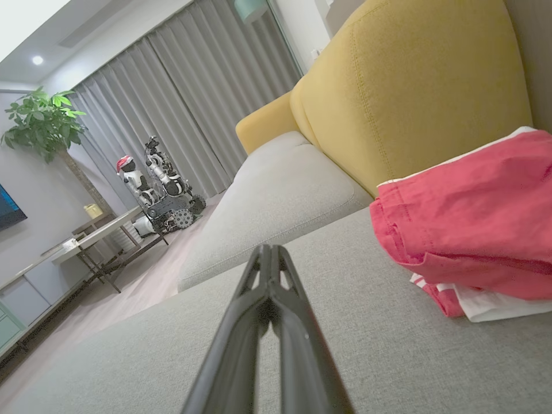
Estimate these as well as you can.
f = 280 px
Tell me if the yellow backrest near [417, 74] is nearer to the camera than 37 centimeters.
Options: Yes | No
No
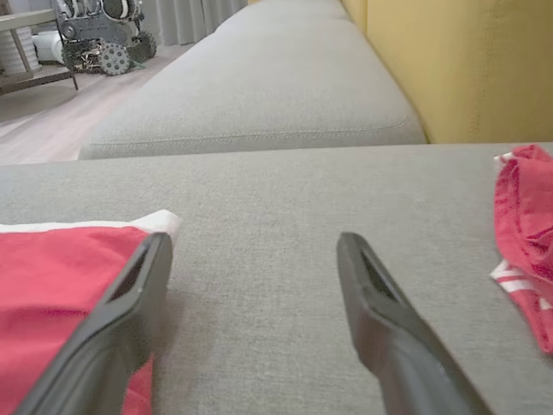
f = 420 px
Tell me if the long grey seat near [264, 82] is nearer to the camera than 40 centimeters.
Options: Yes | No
No
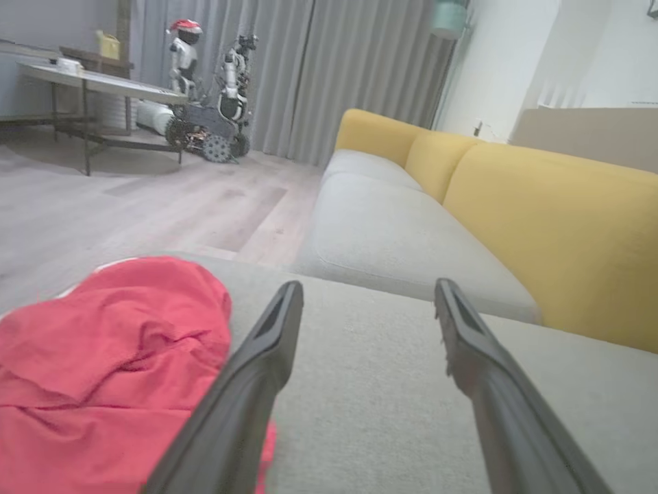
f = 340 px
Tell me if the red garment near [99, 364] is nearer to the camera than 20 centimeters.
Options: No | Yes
No
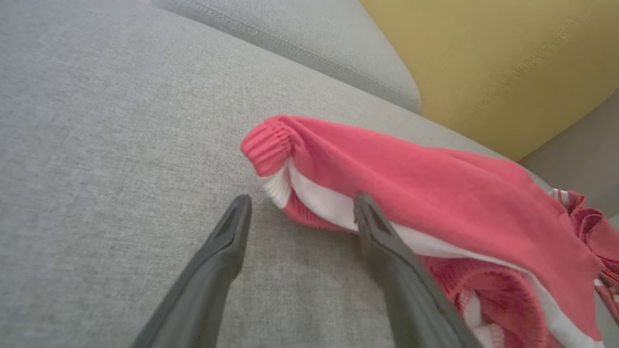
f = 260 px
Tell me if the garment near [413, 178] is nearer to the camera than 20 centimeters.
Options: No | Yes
Yes
